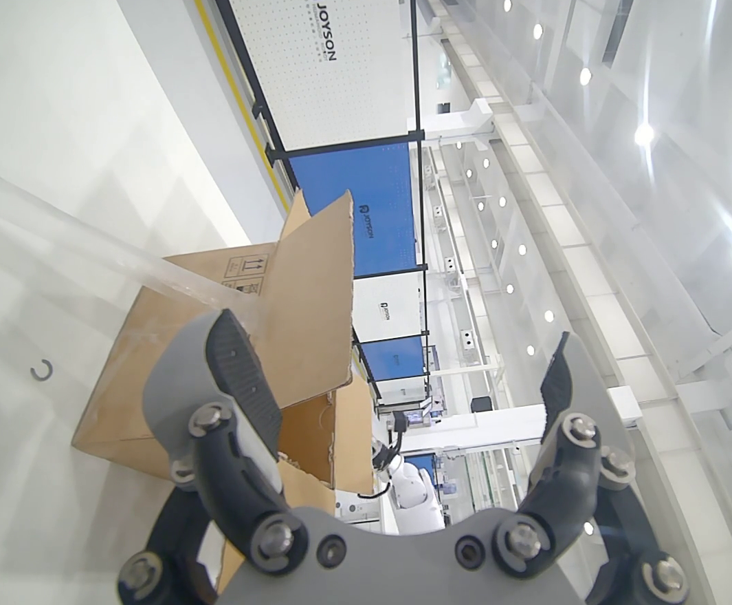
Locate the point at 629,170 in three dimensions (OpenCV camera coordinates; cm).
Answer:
(348.8, -177.9, 398.4)

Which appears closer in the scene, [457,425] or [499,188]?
[457,425]

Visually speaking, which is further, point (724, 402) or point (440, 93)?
point (440, 93)

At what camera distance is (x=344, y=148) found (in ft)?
8.604

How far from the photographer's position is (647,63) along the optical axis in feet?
11.300

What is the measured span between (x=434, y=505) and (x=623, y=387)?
4495mm

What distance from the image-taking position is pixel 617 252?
4340mm

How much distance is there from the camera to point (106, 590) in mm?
288

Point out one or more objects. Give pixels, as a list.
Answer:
- small c-shaped ring (42, 368)

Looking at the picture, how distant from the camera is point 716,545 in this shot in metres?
2.741

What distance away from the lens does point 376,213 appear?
3097mm

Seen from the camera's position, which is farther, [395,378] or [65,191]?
[395,378]

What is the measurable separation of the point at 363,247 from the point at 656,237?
369.9cm

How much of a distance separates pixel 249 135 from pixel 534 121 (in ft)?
18.356

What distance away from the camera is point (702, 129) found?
2.924 m

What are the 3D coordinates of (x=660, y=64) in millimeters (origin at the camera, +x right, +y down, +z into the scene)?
(3337, -2767, 3278)

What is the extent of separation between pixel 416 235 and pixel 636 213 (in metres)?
3.203

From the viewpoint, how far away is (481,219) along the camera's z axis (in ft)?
23.630
